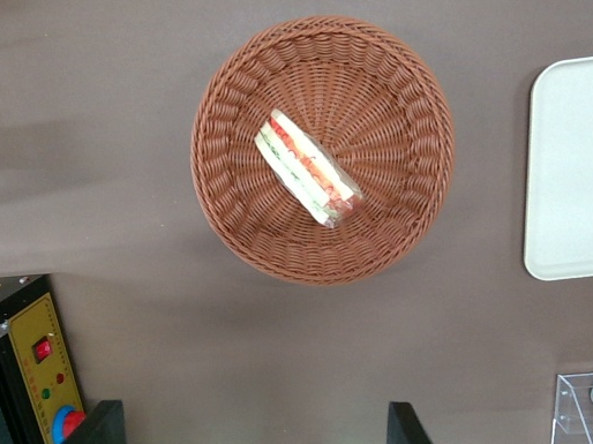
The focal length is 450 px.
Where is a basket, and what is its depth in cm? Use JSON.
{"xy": [232, 202], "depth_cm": 54.8}
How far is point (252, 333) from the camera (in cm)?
63.2
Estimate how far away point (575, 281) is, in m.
0.591
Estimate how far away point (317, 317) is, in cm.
62.0
